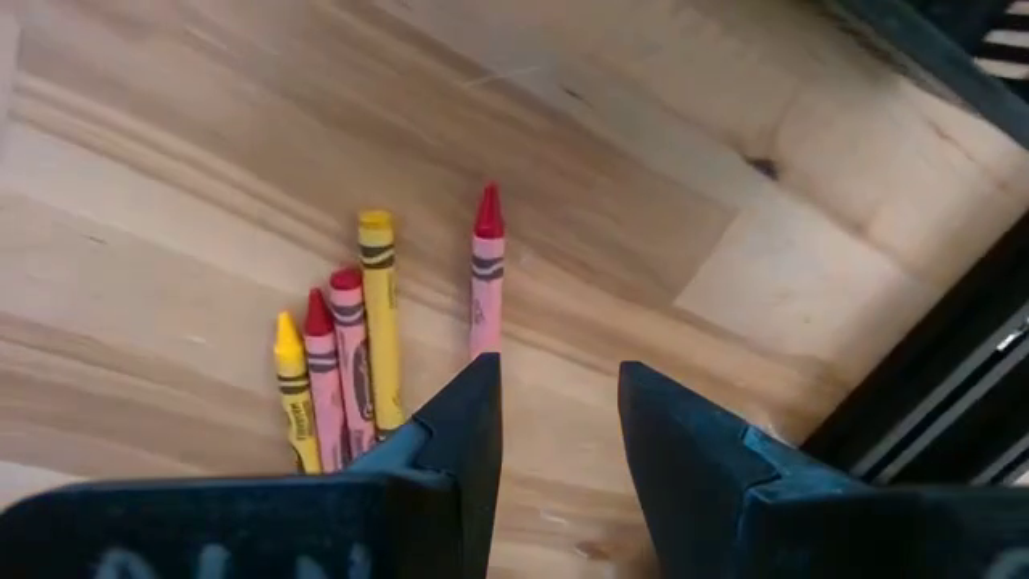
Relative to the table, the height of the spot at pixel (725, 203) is zero centimetres.
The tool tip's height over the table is five centimetres.
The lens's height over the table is thirteen centimetres.
